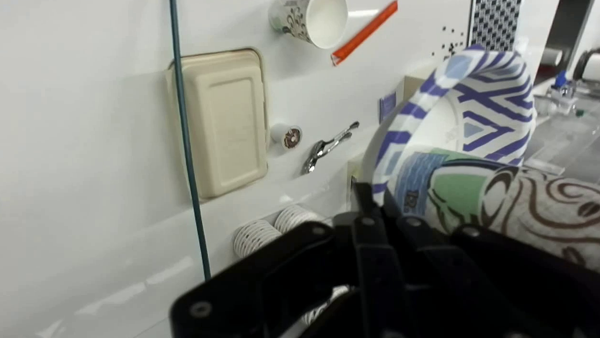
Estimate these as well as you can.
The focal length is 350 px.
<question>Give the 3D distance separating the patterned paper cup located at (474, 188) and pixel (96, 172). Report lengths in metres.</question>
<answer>0.501 m</answer>
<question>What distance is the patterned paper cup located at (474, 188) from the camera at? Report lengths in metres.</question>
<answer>0.161 m</answer>
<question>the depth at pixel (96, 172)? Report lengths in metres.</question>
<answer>0.501 m</answer>
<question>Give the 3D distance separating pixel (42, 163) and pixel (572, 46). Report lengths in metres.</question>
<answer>2.261 m</answer>
